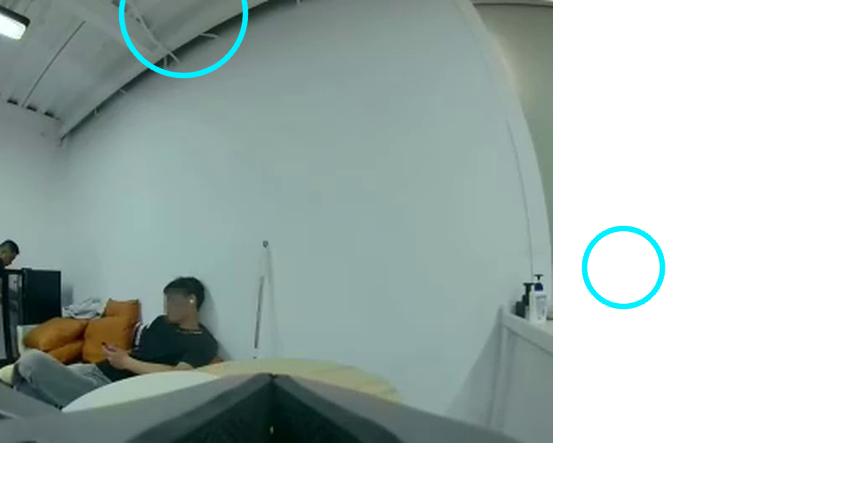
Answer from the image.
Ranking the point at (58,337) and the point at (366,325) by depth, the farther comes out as the point at (58,337).
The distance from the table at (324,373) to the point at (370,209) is 26.2 inches.
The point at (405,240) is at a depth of 36.8 inches.
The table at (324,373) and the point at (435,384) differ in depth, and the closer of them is the table at (324,373).
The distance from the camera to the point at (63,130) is 94.9 inches.
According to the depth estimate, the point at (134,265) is 63.4 inches from the camera.
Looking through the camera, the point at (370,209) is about 40.0 inches away.
